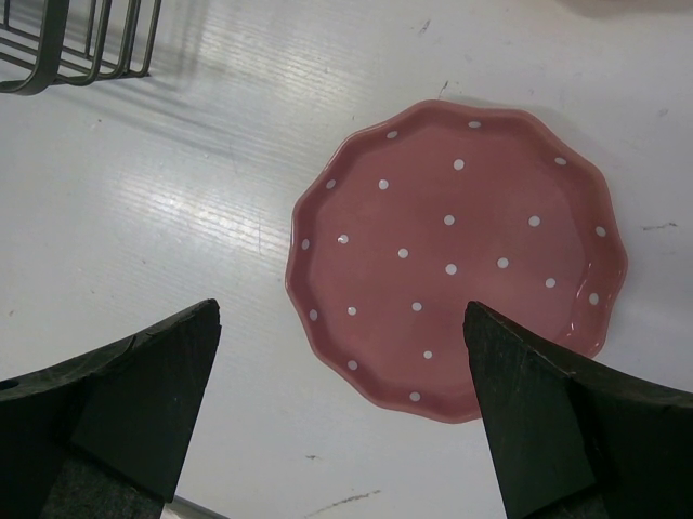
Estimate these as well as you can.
**From the camera's view, to reach the rack at column 76, row 43, which way must the pink plate at column 455, row 249 travel horizontally?**
left

**would the gripper's fingertips end up beyond the pink plate at column 455, row 249 after going 0.06m forward?**
no

**On the screen, to get to the pink plate at column 455, row 249, which vertical direction does the rack at column 76, row 43 need to take?**
down

